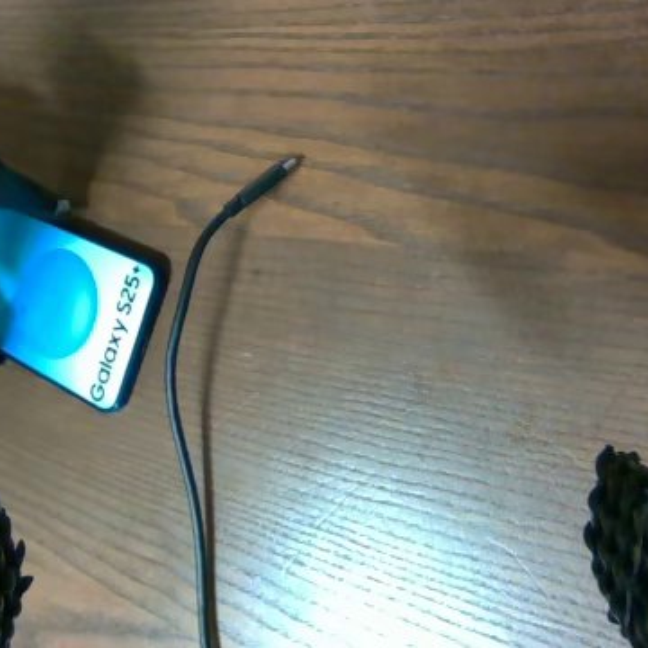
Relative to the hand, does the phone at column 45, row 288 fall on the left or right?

From what I can see, left.

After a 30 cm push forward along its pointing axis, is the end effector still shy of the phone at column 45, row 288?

no

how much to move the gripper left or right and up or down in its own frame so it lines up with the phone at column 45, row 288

Shift 11.9 cm left and 3.5 cm down.

